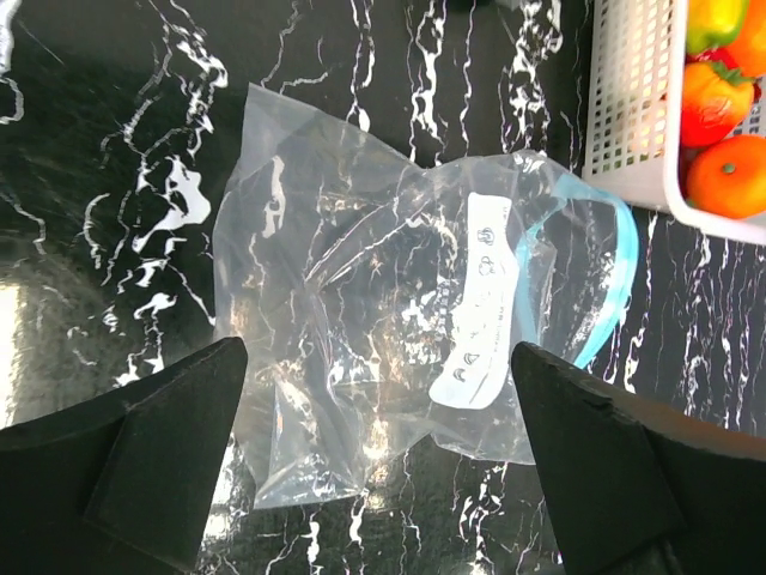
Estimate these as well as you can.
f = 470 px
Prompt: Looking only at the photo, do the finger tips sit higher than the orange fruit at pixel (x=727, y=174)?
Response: no

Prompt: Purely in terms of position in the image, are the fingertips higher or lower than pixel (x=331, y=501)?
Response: higher

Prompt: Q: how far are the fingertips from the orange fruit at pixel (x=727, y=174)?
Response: 417 mm

